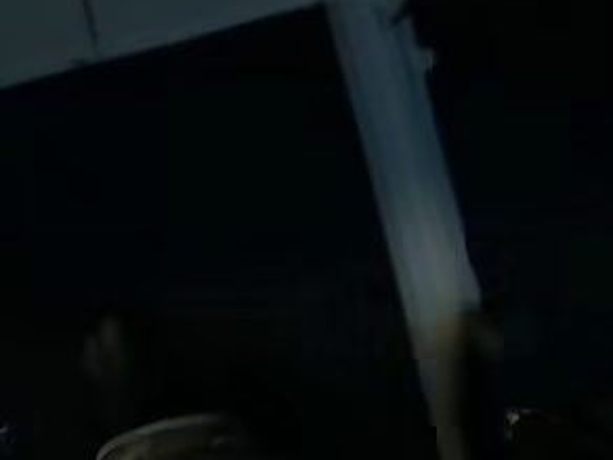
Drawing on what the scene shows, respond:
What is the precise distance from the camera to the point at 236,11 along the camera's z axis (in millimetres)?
621

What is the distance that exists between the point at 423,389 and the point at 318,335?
92 mm

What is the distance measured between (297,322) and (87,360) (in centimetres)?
15.7

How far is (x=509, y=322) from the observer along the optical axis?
660 mm

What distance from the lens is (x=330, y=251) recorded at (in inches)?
24.90

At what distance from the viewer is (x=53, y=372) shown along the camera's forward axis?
581mm

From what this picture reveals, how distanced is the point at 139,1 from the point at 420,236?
0.27 metres

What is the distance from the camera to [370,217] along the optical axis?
25.20 inches

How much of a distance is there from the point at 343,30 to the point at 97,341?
286 millimetres

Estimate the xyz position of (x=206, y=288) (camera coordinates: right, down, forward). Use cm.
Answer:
(-7.2, 4.2, 61.0)

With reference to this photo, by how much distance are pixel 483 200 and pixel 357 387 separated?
0.550 feet

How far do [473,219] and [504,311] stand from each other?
74mm

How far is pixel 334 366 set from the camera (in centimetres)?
63.3

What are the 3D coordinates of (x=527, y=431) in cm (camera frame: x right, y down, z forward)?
(2.7, 2.5, 10.5)

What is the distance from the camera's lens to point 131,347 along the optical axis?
58.9cm

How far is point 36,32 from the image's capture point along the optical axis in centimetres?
58.9

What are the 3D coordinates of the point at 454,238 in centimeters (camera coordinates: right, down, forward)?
(10.9, 0.7, 65.5)

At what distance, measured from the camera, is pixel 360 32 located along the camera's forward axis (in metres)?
0.64
